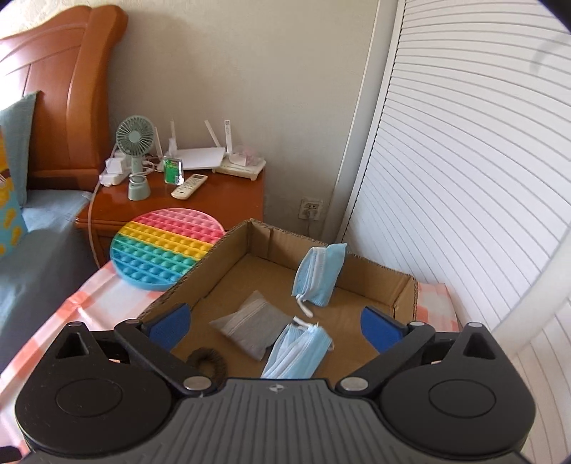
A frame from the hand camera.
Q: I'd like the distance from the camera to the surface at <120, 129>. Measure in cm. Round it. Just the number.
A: 52
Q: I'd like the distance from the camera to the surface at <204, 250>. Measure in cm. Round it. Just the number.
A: 41
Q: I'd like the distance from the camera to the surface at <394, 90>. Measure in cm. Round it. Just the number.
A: 63
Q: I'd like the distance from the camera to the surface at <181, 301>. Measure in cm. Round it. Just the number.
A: 28
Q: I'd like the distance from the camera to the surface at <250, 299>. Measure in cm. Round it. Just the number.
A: 32
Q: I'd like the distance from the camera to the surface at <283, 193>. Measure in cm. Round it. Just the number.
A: 99
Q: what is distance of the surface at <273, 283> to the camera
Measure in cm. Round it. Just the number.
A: 37
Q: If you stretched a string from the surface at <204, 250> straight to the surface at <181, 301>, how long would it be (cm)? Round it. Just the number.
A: 14
